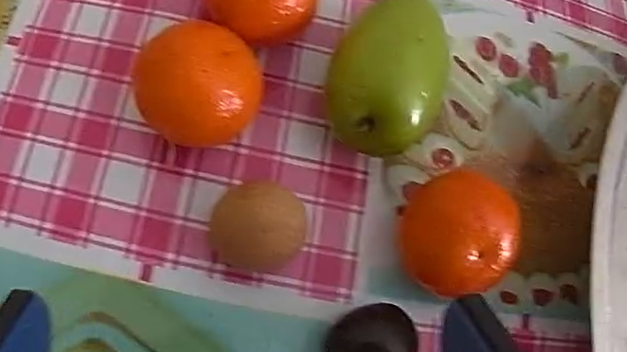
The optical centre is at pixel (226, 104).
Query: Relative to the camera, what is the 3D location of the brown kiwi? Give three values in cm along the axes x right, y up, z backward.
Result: [0.5, -2.3, -15.3]
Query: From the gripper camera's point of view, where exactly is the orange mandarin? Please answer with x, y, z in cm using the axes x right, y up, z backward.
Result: [6.0, -2.5, -14.9]
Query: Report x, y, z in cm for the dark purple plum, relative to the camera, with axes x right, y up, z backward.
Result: [3.5, -5.7, -14.6]
